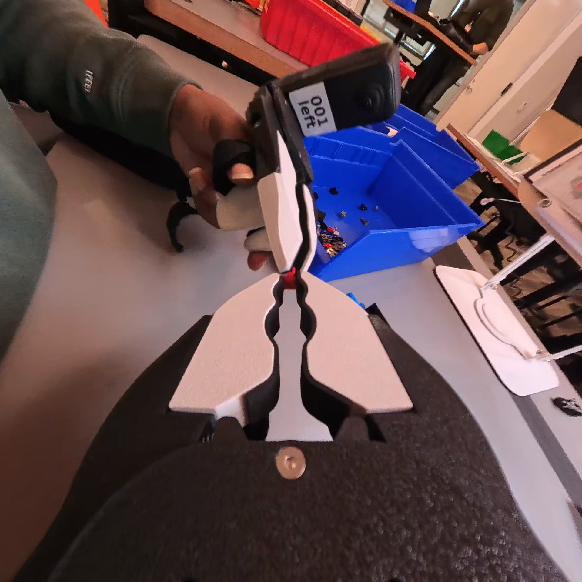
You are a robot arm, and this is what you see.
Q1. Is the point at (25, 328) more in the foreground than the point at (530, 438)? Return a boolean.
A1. true

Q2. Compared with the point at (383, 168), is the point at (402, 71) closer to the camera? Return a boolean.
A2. false

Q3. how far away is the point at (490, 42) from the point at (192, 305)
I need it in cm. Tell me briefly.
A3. Around 386.8 centimeters.

